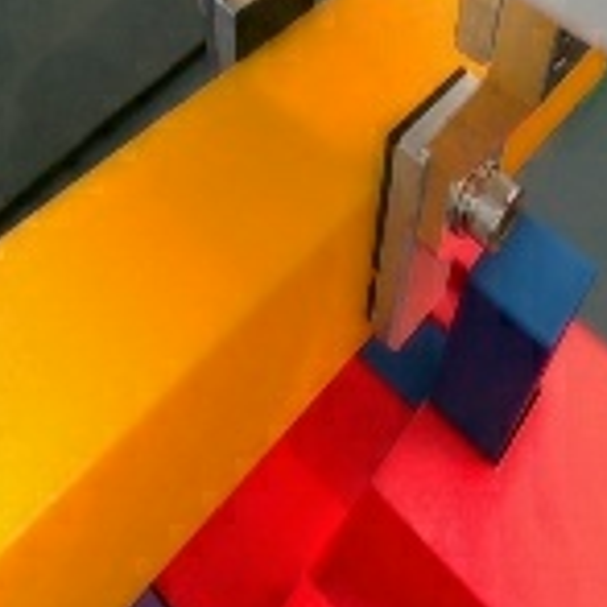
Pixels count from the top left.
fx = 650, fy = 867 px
What depth does the camera see the spot at pixel <187, 353> at (inches)? Round it. Digits only. 4
Depth check: is the spot at pixel <443, 171> in front of the spot at pixel <134, 117> from the camera's point of view? yes
Any idea how far the spot at pixel <187, 493> is from the spot at pixel <274, 514> (inches)? Round it. Digits only. 5
Give me the range from the camera to the spot at pixel <274, 514>. Report lengths in inches. Round it. Digits only. 9
Between the spot at pixel <187, 353> and the spot at pixel <443, 171>, how far is it (inches)? Round it. Digits only. 2
I'd like to know the distance between the spot at pixel <134, 117> and the spot at pixel <43, 274>. Report lengths in inches. Round it. Digits only. 12
please estimate depth for the spot at pixel <187, 493>
Report lengths in inches. Round it. Digits only. 4
